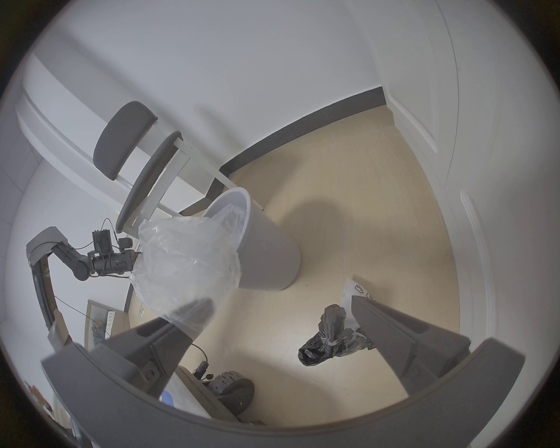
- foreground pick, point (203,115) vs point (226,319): Point (226,319).
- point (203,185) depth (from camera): 92 centimeters.
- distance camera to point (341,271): 34 centimeters.
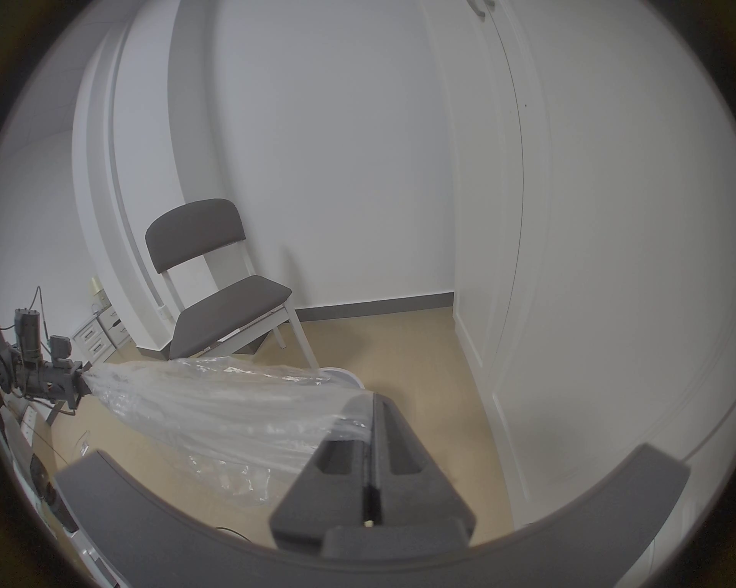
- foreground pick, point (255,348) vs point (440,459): Point (440,459).
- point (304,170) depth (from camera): 78 centimeters.
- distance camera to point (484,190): 40 centimeters.
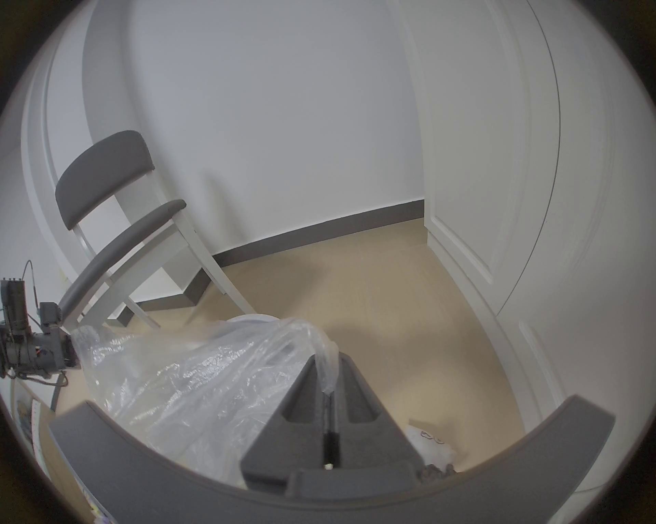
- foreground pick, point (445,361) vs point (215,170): Point (445,361).
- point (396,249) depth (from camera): 66 centimeters.
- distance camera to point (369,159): 63 centimeters.
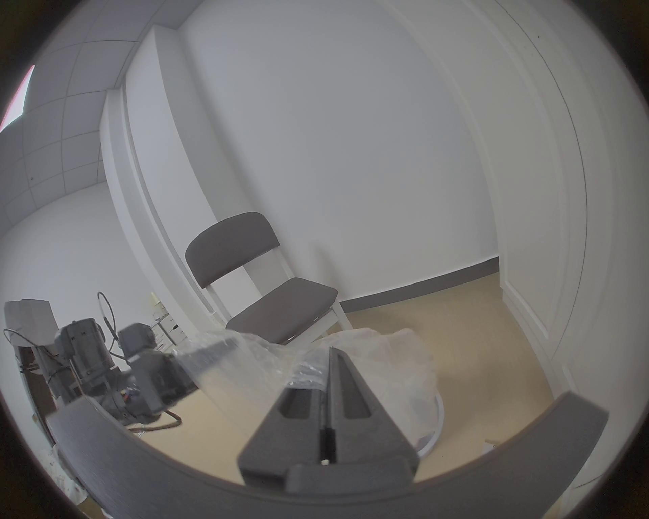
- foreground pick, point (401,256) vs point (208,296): Point (401,256).
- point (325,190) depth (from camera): 81 centimeters.
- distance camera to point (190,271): 105 centimeters.
